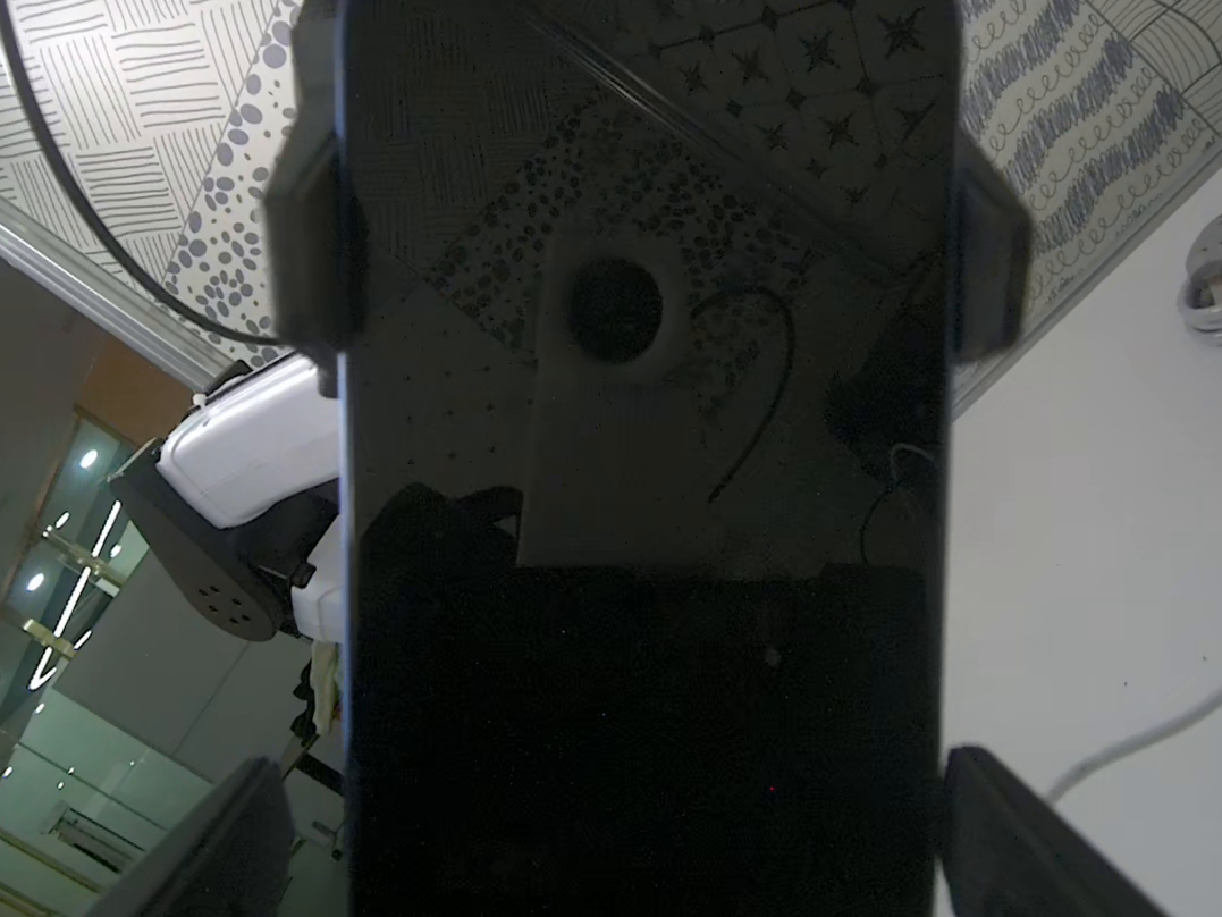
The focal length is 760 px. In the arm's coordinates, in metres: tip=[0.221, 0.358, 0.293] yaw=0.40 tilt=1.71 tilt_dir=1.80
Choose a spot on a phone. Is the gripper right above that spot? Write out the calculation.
Phone: pixel (657, 270)
Spot straight below the gripper: (611, 796)
Offset right in the picture ≈ 0.051 m
Offset up in the picture ≈ 0.007 m
Picture right, in the arm's axes = (cos(yaw), sin(yaw)) = (cos(0.40), sin(0.40)) = (0.921, 0.389)
Picture up, in the arm's axes = (-sin(yaw), cos(yaw)) = (-0.389, 0.921)
Move = offset right × picture right + offset up × picture up = 0.051 × (0.921, 0.389) + 0.007 × (-0.389, 0.921) = (0.044, 0.026) m
Target = tip + move = (0.221, 0.358) + (0.044, 0.026) = (0.265, 0.384) m
Distance to move = √(0.044² + 0.026²) = 0.051 m
Lined up (within 0.02 m)? 0.051 ≥ 0.02, so no
